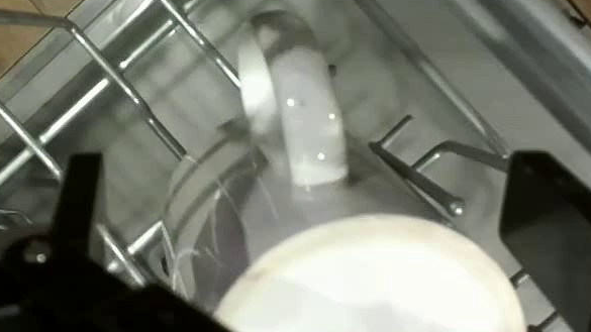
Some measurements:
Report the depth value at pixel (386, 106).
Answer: 688 millimetres
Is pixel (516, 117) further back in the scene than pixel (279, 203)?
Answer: Yes
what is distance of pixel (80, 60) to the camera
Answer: 614 millimetres
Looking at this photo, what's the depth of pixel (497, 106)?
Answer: 699 millimetres
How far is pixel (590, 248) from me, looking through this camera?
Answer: 141 millimetres
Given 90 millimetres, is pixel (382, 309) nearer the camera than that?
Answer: No
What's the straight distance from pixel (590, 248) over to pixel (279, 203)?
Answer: 75 millimetres
